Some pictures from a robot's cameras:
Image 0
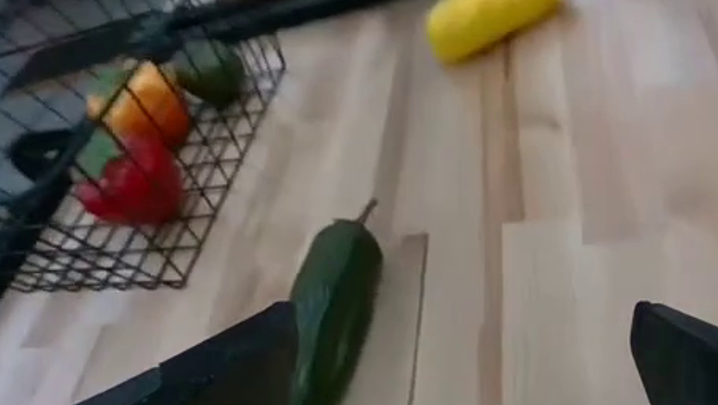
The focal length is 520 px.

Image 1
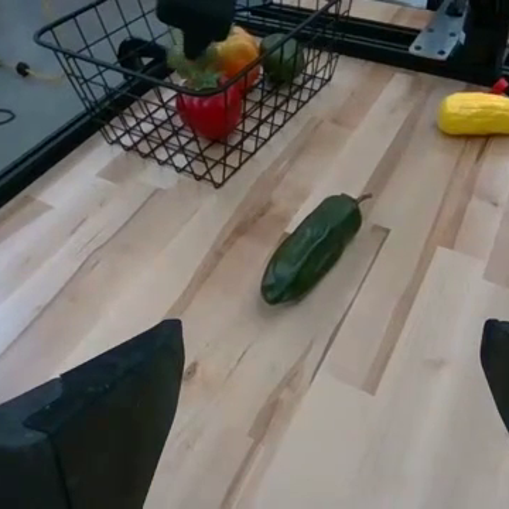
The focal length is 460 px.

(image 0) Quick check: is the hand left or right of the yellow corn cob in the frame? left
